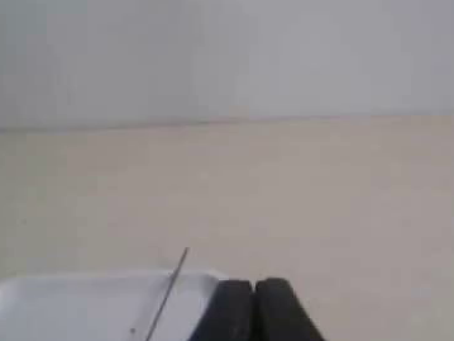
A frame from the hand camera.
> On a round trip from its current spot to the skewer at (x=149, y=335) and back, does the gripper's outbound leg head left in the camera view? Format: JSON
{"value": "yes"}
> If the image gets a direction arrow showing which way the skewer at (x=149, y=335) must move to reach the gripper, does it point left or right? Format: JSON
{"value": "right"}
